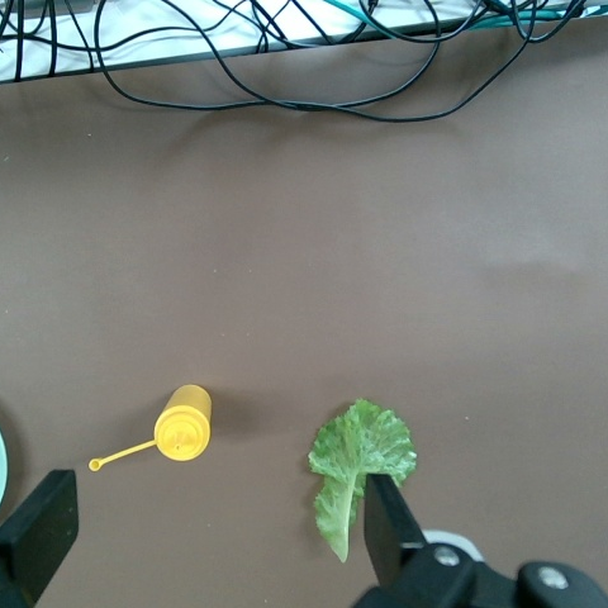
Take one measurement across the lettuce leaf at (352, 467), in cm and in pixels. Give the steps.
Real size ≈ 14.5 cm
Endpoints: (317, 515), (394, 413)
Size in pixels = √((394 - 317)² + (515 - 413)²) = 128 px
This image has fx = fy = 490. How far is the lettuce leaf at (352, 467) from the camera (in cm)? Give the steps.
Distance = focal length × real size / size in pixels = 490 × 14.5 / 128 = 55.5 cm
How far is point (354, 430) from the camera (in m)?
0.556
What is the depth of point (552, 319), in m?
0.591
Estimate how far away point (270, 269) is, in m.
0.571
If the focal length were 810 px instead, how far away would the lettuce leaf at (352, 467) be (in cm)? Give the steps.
Distance = focal length × real size / size in pixels = 810 × 14.5 / 128 = 91.8 cm
